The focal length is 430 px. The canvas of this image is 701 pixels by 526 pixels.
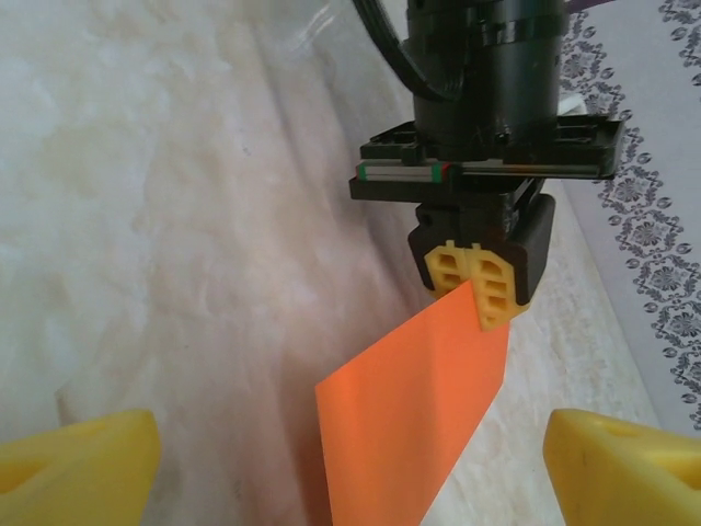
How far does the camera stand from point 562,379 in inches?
15.10

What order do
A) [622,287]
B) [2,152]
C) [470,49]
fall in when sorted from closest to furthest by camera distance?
[2,152], [470,49], [622,287]

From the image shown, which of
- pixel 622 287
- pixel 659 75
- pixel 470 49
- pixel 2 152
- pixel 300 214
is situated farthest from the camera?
pixel 622 287

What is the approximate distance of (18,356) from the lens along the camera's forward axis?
0.361 feet

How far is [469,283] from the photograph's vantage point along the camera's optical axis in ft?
0.59

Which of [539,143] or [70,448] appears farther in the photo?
[539,143]

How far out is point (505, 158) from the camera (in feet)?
0.50

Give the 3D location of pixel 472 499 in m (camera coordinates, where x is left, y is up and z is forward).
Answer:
(-0.067, -0.128, 0.236)

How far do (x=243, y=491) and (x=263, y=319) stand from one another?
2.39 inches

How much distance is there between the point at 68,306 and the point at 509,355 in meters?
0.29

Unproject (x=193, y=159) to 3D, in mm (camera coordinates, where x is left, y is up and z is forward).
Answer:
(62, 42, 168)

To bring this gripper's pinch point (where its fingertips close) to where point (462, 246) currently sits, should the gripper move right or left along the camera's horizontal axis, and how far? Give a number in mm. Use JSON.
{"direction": "right", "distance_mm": 44}

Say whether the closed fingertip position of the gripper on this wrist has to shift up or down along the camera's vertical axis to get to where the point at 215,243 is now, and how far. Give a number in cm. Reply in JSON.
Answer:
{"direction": "up", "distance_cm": 4.4}

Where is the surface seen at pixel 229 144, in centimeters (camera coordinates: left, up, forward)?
(5.2, 5.3, 18.4)

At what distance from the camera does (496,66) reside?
14.1 centimetres

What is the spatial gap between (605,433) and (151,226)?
0.464 feet

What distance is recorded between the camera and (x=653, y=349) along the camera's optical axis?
0.53 metres

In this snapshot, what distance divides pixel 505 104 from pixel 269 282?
0.362 feet

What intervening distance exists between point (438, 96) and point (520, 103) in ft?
0.09

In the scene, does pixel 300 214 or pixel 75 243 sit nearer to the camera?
pixel 75 243

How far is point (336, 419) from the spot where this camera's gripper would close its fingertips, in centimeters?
2.8

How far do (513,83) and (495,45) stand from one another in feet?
0.04

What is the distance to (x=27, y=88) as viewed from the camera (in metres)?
0.13

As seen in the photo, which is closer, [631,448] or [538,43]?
[631,448]

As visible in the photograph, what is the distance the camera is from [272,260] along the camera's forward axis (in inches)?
7.17

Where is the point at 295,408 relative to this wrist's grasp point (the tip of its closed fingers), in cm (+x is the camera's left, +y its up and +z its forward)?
(2.2, -2.0, 7.5)

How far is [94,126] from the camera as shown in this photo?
14.3cm
